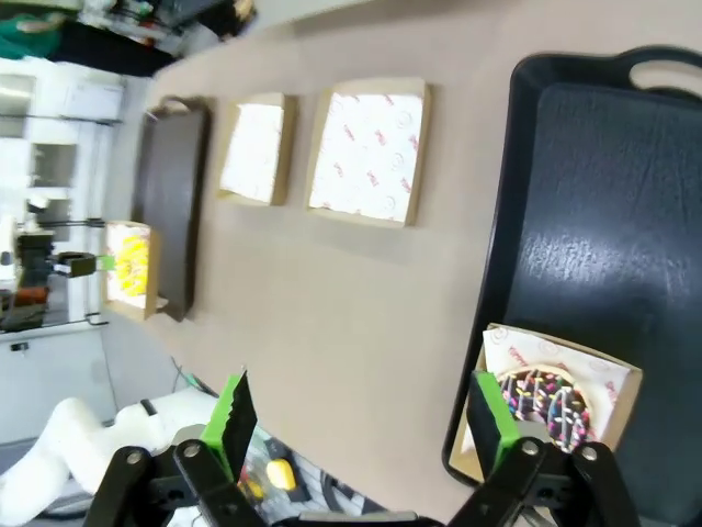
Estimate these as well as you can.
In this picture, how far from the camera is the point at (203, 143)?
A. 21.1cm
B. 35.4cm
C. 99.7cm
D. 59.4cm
D. 59.4cm

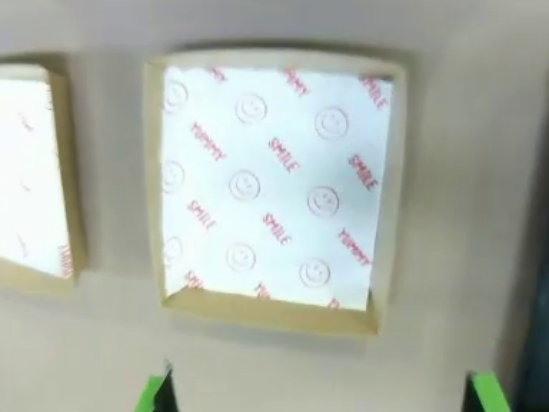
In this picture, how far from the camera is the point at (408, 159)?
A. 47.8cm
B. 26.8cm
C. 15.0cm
B. 26.8cm

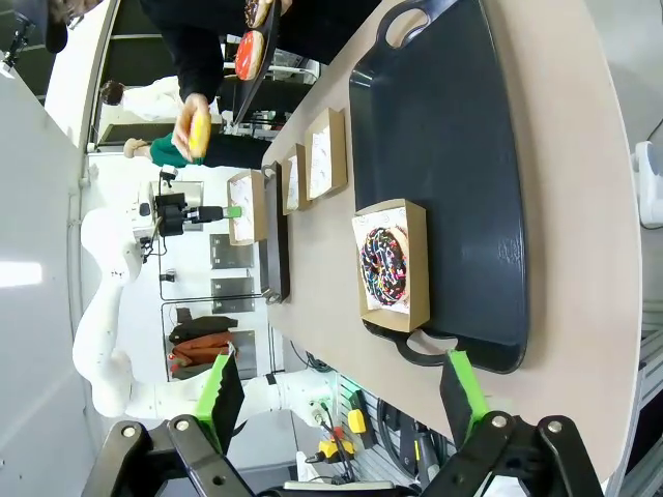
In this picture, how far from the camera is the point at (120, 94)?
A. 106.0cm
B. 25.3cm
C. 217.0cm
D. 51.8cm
C. 217.0cm

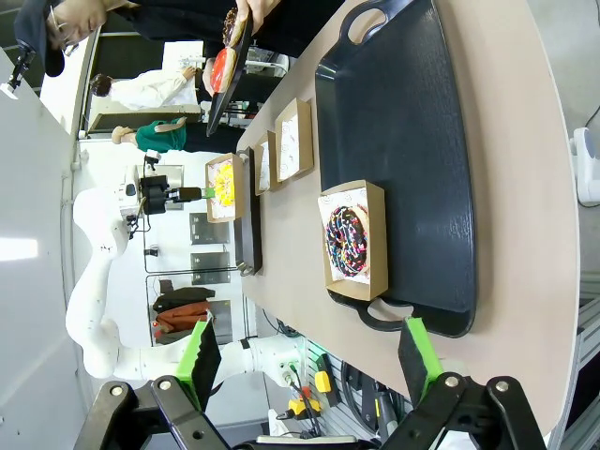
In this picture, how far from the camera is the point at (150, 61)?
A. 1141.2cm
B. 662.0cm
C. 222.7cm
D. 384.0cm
D. 384.0cm

